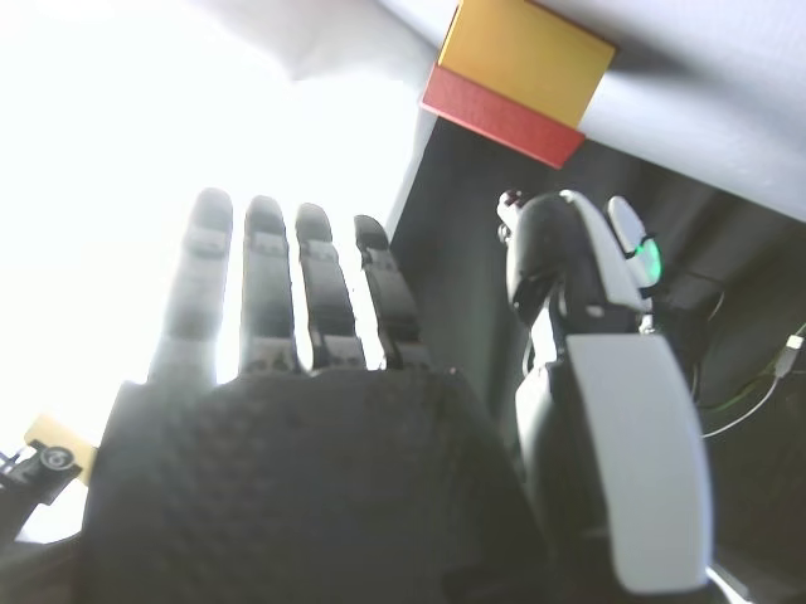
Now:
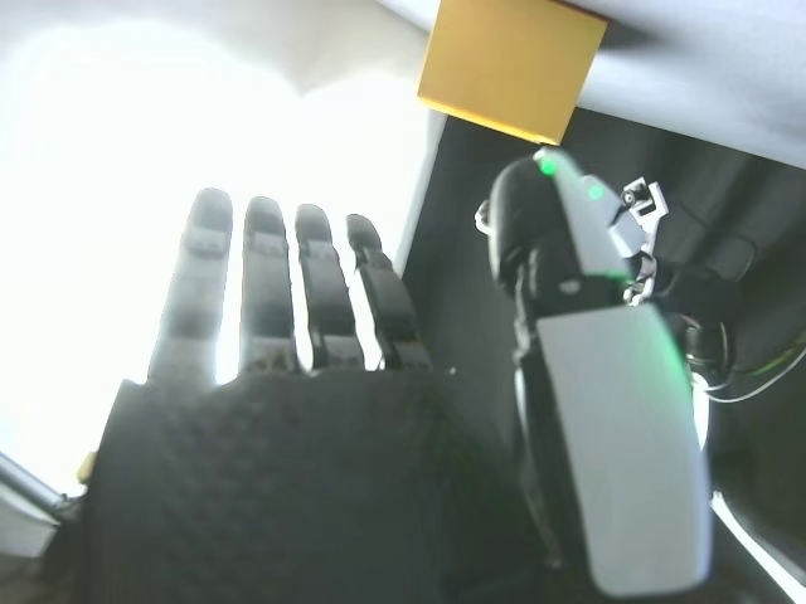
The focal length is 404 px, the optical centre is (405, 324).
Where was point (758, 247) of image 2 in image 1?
[715, 278]
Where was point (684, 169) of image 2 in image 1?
[654, 198]
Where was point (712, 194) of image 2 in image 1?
[677, 225]
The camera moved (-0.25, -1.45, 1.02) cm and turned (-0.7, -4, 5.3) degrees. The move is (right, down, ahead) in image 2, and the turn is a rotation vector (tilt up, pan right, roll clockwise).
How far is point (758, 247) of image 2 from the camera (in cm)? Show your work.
Same point in image 1: (715, 278)
Lens distortion: too large to triangulate
Estimated depth ≈ 73.1 cm
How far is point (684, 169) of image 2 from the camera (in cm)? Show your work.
Same point in image 1: (654, 198)
Lens distortion: too large to triangulate
Estimated depth ≈ 78.1 cm
